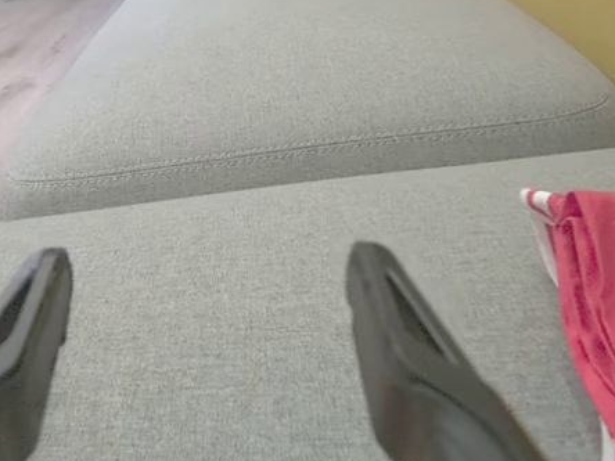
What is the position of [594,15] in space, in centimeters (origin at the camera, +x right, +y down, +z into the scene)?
(26.9, -20.4, 68.7)

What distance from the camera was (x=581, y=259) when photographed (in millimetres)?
235

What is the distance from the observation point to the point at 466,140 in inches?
21.60

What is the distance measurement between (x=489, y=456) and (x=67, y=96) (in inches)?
26.24

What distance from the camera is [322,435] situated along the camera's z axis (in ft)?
0.733

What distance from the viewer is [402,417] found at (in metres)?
0.086

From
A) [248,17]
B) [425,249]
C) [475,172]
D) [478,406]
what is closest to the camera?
[478,406]

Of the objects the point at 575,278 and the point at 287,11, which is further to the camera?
the point at 287,11

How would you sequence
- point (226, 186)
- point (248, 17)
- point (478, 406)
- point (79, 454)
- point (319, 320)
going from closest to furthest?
point (478, 406) < point (79, 454) < point (319, 320) < point (226, 186) < point (248, 17)

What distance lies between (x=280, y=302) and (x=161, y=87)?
39.4 centimetres

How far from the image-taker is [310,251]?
1.071ft

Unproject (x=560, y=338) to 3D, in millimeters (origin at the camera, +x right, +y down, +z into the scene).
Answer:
(88, 38, 258)

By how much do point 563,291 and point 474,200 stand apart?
126 mm

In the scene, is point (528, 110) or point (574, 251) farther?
point (528, 110)

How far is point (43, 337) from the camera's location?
3.42 inches

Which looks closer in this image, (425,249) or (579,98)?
(425,249)

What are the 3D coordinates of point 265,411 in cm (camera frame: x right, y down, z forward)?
(-1.4, 6.1, 23.2)

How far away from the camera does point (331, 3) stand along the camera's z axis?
793mm

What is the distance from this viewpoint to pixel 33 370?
8.1 cm

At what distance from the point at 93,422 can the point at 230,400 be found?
0.049 m

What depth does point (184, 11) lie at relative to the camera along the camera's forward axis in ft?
2.794
